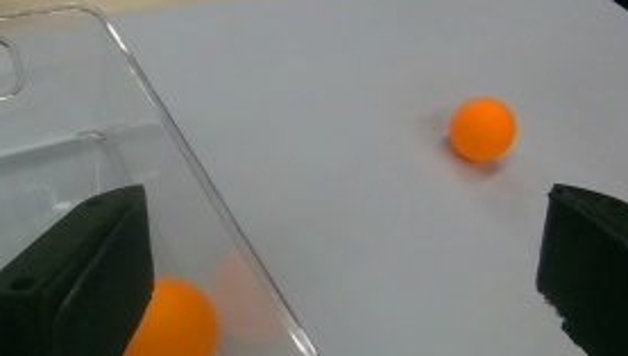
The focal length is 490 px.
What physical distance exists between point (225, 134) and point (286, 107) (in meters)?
0.048

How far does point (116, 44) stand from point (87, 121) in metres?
0.082

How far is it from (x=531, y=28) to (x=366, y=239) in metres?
0.324

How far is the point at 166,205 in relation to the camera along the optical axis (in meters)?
0.206

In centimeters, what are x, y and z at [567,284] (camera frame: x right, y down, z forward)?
(4.3, 1.8, 8.4)

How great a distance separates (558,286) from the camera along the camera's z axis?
0.281 feet

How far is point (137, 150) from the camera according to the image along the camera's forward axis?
0.767ft

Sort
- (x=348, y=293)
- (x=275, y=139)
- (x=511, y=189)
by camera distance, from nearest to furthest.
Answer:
1. (x=348, y=293)
2. (x=275, y=139)
3. (x=511, y=189)

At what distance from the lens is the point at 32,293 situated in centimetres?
6.2

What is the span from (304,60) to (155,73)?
10.6cm

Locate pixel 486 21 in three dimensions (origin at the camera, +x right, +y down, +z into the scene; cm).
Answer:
(15.8, -14.4, 45.7)

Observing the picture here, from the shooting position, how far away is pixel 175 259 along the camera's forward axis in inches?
8.57

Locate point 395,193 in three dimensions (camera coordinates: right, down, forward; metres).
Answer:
(0.047, 0.009, 0.288)

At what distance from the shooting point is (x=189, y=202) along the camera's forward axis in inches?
7.00

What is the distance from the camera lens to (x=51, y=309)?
6.4cm

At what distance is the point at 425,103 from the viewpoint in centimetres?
35.3

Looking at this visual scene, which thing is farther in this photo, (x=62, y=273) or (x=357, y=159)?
(x=357, y=159)

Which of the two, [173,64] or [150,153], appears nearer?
[150,153]

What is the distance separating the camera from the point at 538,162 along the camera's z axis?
1.116ft

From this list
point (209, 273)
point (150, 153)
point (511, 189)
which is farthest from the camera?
point (511, 189)

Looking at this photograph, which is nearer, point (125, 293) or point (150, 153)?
point (125, 293)

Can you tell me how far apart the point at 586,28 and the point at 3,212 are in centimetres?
52.4

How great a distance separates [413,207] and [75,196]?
180 millimetres
